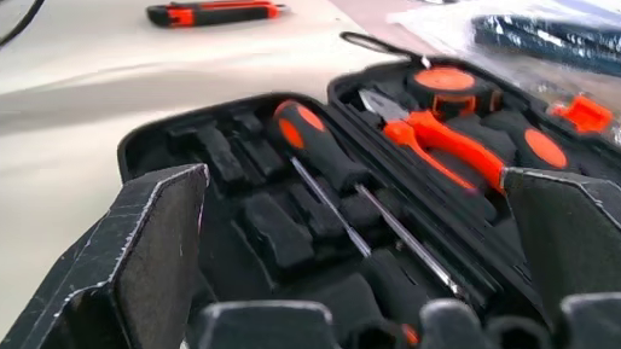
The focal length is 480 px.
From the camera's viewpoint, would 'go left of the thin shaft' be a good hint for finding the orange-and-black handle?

yes

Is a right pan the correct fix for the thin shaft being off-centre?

yes

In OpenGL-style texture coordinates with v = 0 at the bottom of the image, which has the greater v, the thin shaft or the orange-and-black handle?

the orange-and-black handle

